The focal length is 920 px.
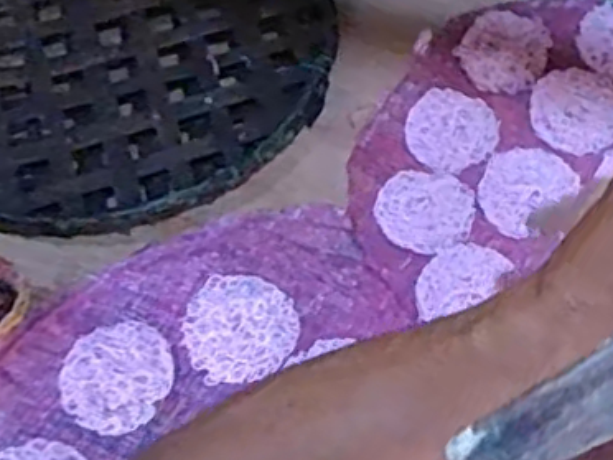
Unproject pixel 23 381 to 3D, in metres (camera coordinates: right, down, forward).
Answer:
(-0.172, 0.097, 0.639)

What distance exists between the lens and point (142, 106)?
750 mm

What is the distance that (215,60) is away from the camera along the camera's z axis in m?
0.766

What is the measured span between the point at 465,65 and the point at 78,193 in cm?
30.6

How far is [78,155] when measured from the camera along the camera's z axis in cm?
73.2

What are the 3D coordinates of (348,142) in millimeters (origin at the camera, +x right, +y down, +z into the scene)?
(35, -67, 724)

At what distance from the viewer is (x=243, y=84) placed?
0.749 meters

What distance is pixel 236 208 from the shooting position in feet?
2.323

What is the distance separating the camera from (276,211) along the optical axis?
705mm

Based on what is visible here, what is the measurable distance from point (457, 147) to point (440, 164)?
20 mm

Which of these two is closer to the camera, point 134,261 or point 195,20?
point 134,261

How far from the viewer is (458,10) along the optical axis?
0.778m

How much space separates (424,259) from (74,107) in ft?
0.954

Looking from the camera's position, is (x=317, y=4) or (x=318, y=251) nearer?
(x=318, y=251)

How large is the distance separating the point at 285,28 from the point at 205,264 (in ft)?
0.711

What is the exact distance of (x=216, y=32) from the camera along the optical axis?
0.782 meters

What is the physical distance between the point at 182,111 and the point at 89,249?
12.8 cm

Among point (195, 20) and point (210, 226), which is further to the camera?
point (195, 20)

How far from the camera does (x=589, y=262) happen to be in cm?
33.3

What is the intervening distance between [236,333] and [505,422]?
1.321ft

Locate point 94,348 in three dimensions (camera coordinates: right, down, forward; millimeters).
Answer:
(-133, 79, 653)
